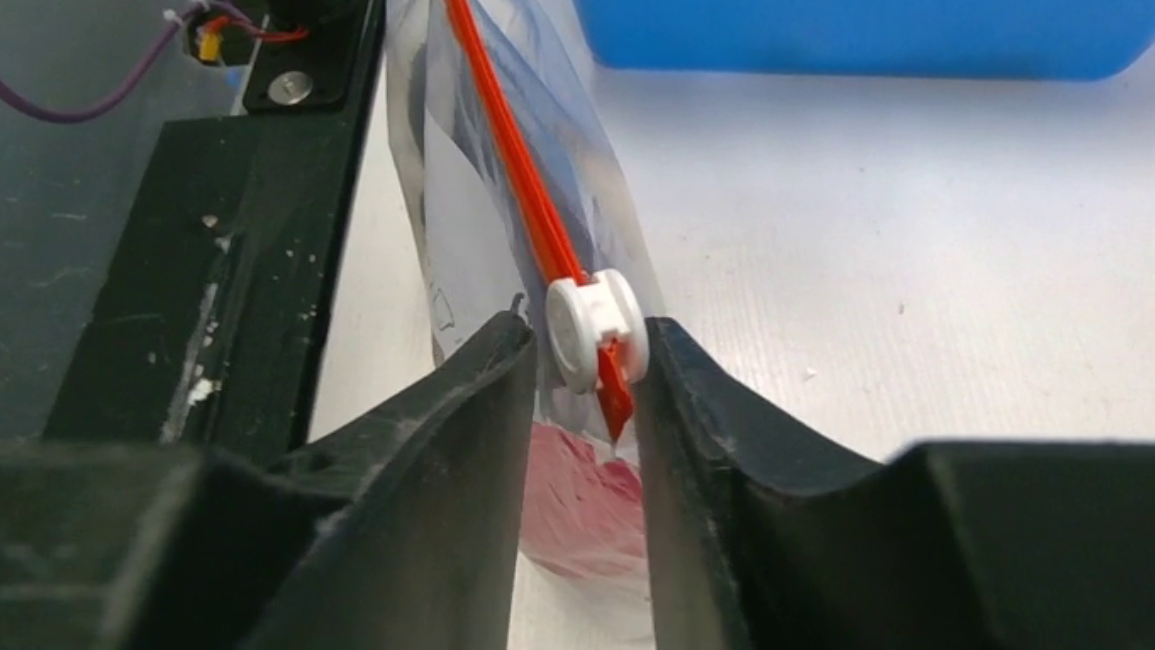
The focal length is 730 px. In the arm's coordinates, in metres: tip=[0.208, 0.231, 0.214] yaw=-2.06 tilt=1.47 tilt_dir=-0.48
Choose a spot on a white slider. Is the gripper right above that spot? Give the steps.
White slider: pixel (591, 323)
Where the gripper would land: (582, 329)
Gap right in the image ≈ 0.003 m
Gap up in the image ≈ -0.011 m
Image right, in the arm's axes = (cos(yaw), sin(yaw)) = (cos(-2.06), sin(-2.06)) = (-0.470, -0.883)
Image up, in the arm's axes = (-sin(yaw), cos(yaw)) = (0.883, -0.470)
Move = gap right * image right + gap up * image up = 0.003 * (-0.470, -0.883) + (-0.011) * (0.883, -0.470) = (-0.011, 0.003) m
New position = tip + move = (0.208, 0.231) + (-0.011, 0.003) = (0.197, 0.234) m
Length of the move = sqrt((-0.011)^2 + 0.003^2) = 0.011 m
Lined up (within 0.02 m)? 0.011 < 0.02, so yes
